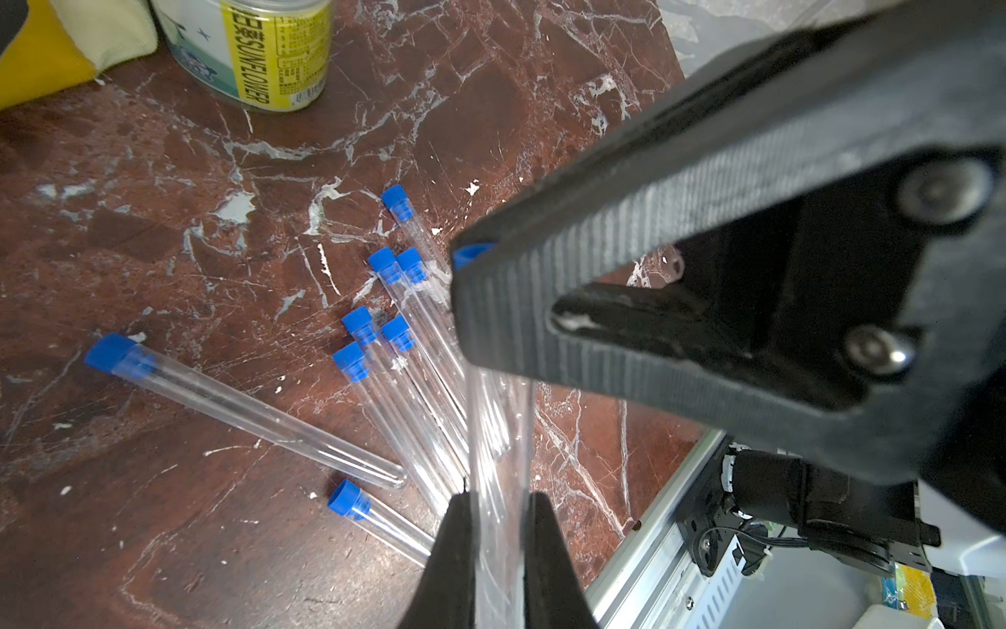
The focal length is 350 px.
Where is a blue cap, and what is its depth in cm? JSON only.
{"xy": [351, 503], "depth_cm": 19.6}
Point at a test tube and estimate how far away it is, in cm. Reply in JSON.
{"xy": [117, 355], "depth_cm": 15.8}
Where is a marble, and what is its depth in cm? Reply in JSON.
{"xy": [194, 219], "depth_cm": 19.0}
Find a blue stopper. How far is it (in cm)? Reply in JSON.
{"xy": [396, 328], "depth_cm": 22.4}
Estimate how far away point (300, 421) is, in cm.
19.7
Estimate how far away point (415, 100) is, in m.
0.27
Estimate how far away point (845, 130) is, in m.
0.04
